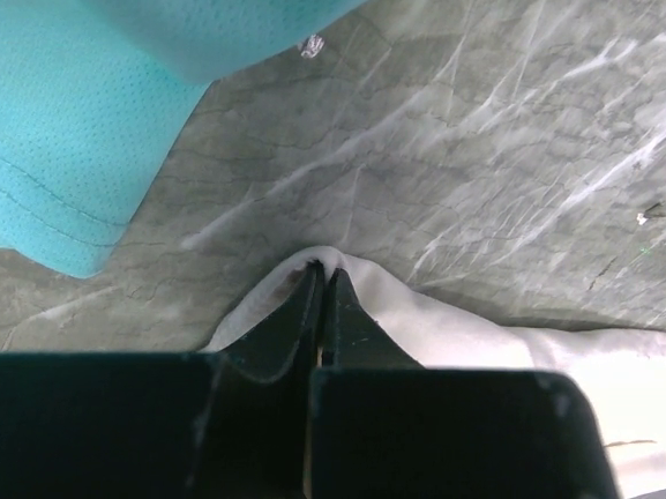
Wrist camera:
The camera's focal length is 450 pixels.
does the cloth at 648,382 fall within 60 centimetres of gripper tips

Yes.

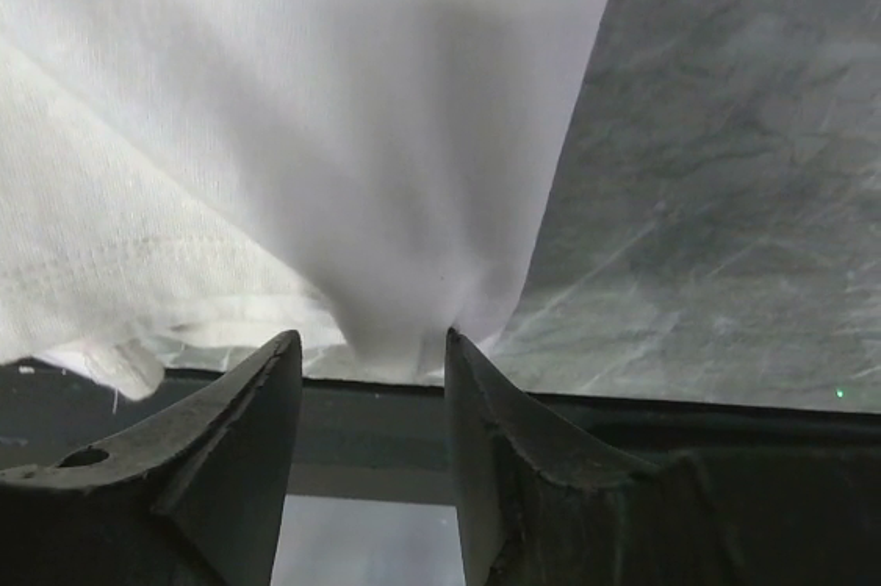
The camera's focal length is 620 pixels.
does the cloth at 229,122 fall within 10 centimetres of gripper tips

Yes.

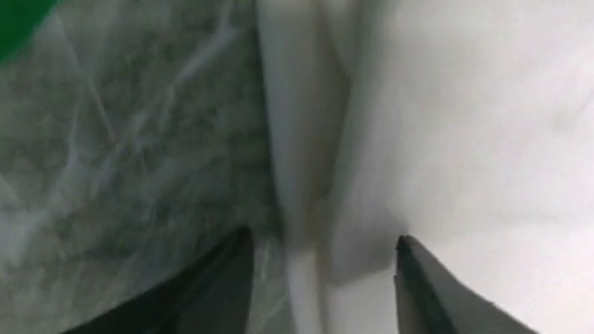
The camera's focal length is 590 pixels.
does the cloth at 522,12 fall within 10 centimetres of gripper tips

Yes.

